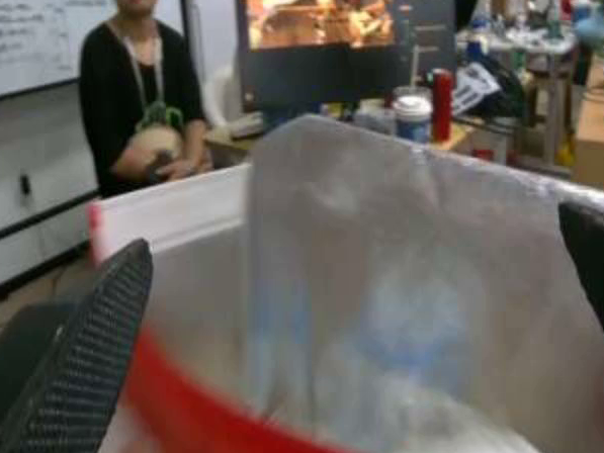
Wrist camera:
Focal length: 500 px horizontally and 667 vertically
What is the distance between the camera and the surface at (395, 2)? Give it in feet.
=> Roughly 4.2 feet from the viewpoint.
Which is further into the scene, the surface at (310, 168) or the surface at (246, 65)?
=> The surface at (246, 65) is farther.
Depth of the surface at (31, 85) from the viewer? Give it in feet.
=> Depth: 7.3 feet.
